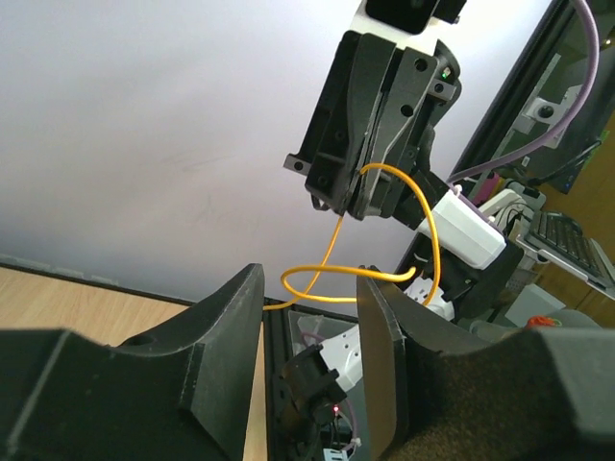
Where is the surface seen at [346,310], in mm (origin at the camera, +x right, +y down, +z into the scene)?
(94, 194, 921)

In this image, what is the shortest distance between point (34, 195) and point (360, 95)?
2.288 feet

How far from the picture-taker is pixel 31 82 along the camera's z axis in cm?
58.6

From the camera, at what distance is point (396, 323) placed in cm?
8.6

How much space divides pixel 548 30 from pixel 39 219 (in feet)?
3.106

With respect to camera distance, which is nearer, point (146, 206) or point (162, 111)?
point (162, 111)

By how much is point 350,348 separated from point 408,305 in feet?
1.495

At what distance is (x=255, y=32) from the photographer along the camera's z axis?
595 millimetres

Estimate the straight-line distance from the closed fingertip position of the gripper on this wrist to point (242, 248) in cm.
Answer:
65.0

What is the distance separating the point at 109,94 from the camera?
0.610 metres

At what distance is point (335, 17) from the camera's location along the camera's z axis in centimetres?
59.9

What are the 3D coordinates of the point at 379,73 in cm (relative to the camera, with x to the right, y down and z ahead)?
(4.2, -9.3, 22.0)

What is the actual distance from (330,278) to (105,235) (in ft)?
1.552

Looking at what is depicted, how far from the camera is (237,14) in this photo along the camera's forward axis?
580mm

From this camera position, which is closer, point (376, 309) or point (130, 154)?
point (376, 309)

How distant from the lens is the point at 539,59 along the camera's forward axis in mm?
617

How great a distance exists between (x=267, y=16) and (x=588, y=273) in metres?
0.649

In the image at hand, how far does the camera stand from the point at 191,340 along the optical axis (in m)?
0.073

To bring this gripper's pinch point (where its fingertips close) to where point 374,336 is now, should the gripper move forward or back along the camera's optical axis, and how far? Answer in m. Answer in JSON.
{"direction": "back", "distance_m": 0.046}

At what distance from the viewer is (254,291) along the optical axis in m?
0.122

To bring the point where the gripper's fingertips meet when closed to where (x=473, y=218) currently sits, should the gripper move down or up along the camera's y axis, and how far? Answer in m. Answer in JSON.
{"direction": "up", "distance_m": 0.033}

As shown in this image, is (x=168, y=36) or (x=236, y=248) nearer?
(x=168, y=36)

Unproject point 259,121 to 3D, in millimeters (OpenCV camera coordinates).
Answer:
(-84, -194, 663)

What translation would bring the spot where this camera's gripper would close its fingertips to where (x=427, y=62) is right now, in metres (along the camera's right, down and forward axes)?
(0.077, -0.118, 0.073)

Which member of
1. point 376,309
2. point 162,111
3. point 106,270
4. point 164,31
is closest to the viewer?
point 376,309

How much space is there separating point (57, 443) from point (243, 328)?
0.233ft

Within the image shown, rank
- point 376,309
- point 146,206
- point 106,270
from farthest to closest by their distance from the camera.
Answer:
1. point 106,270
2. point 146,206
3. point 376,309
